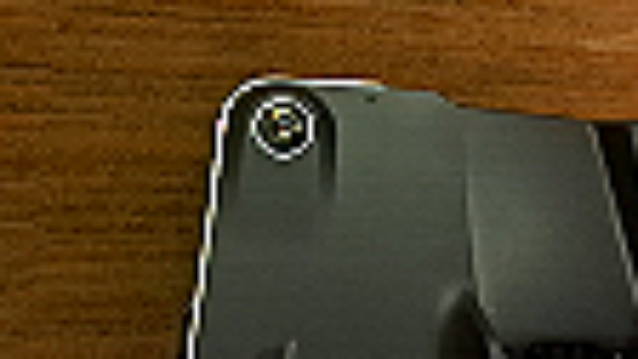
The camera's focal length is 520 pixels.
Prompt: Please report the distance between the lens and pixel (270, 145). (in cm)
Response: 45.5 cm

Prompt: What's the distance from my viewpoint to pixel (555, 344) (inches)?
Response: 17.9 in

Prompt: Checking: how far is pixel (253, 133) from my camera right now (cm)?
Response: 45.6 cm

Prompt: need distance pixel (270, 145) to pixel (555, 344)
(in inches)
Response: 12.2 in

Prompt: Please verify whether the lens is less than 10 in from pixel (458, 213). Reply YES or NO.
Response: NO

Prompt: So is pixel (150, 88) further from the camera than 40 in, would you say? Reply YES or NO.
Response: NO

